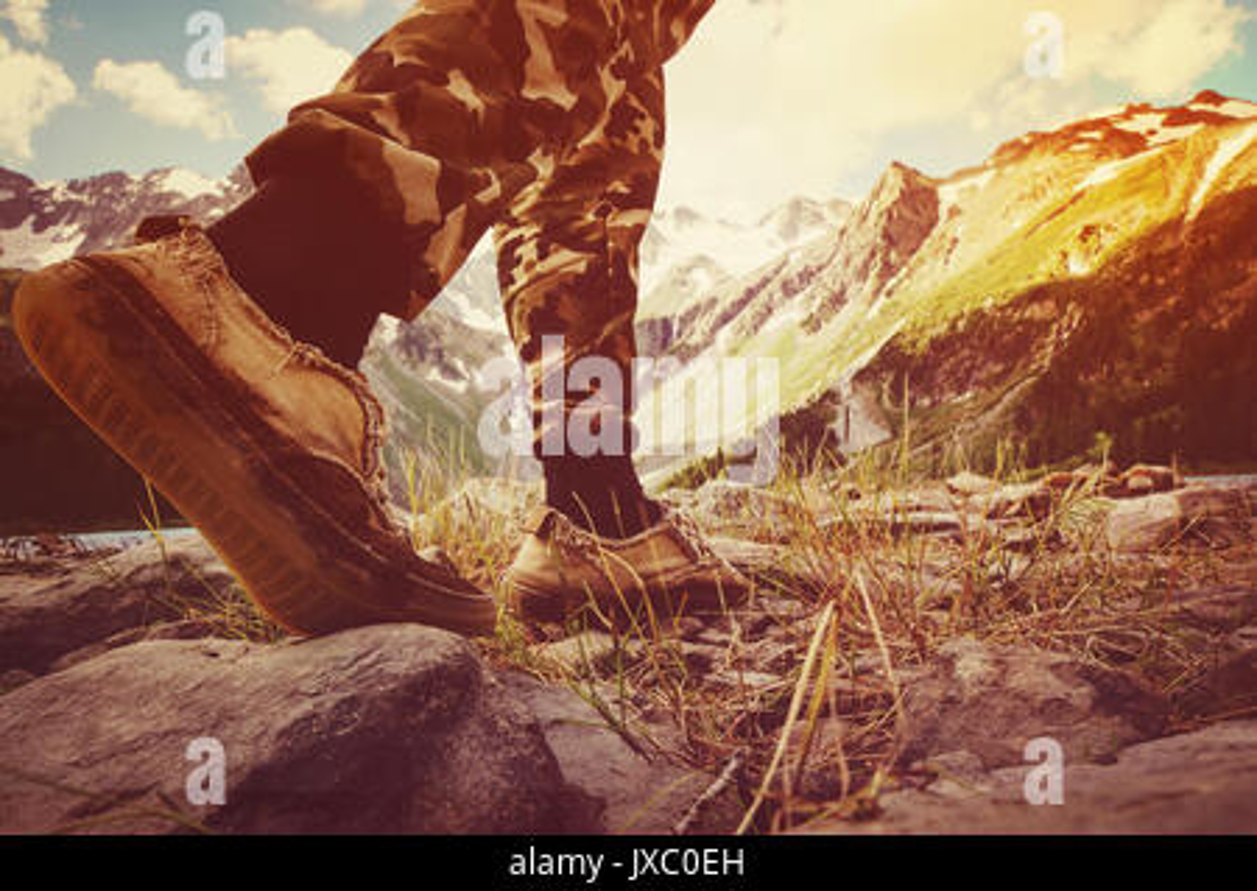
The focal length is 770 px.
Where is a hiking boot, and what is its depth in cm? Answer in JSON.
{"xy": [238, 437], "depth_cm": 36.7}
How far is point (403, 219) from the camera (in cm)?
38.4
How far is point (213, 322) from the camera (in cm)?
37.2
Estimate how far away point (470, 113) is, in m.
0.40
